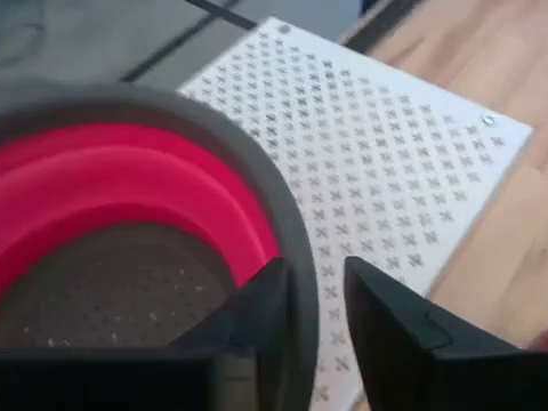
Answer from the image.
Pixel (27, 194) sits 17.5 centimeters from the camera.
The Euclidean distance from pixel (280, 247) to pixel (27, 194) measures 13.3 centimeters.
Between pixel (473, 97) and pixel (153, 226), the one closer to the camera is pixel (153, 226).
The camera depth at pixel (389, 121) is 24.3 centimeters.
Comparing pixel (280, 247) with pixel (88, 236), the nearer to the camera is pixel (280, 247).
From pixel (153, 226) to pixel (473, 97) it is 39.8 centimeters.
